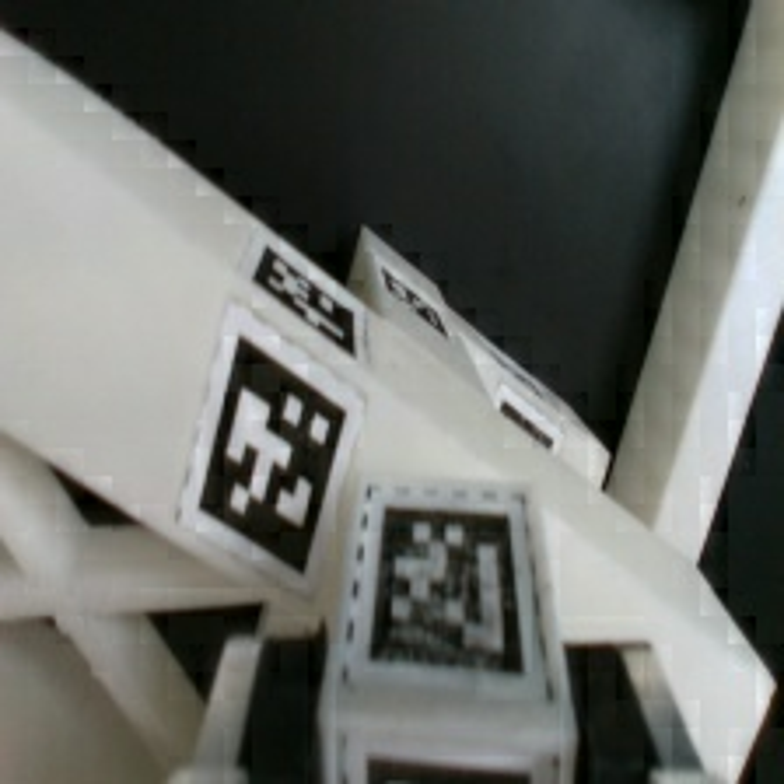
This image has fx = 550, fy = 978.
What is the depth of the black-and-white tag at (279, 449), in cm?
10.2
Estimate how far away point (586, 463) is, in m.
0.187
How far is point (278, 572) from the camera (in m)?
0.109
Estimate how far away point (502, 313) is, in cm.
20.3
